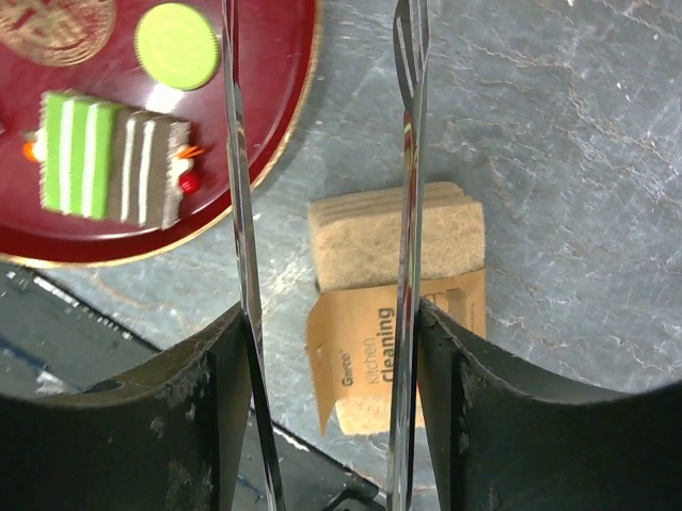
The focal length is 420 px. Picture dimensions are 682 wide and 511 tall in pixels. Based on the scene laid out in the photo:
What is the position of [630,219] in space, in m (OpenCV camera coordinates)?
(0.208, -0.026, 0.298)

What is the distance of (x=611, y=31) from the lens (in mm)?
257

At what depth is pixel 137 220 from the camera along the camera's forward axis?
24.4 cm

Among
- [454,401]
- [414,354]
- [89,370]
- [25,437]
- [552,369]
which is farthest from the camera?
[552,369]

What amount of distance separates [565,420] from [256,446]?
0.332 meters

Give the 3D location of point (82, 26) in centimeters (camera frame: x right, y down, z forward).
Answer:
(-14.6, -12.9, 23.3)

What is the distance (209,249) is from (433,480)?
0.277 meters

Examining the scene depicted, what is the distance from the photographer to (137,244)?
0.858 feet

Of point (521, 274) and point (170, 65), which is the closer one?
point (170, 65)

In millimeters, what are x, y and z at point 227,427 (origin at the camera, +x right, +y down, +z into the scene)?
(-29, 44, 107)

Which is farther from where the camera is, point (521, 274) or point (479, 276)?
point (521, 274)

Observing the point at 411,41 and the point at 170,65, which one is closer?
the point at 411,41

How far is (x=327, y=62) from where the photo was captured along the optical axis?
252 mm

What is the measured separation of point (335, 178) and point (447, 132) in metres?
0.078

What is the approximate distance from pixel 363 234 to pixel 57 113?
0.178m

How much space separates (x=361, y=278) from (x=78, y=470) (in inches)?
7.84

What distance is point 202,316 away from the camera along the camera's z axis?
30.0 centimetres

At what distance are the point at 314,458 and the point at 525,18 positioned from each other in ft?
1.157

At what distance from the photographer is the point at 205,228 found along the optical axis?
0.822ft

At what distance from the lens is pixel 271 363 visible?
12.43 inches

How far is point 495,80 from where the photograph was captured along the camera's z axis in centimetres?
26.2

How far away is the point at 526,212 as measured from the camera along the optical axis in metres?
0.291

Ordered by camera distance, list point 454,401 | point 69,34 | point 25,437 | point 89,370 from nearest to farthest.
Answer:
point 25,437
point 454,401
point 69,34
point 89,370
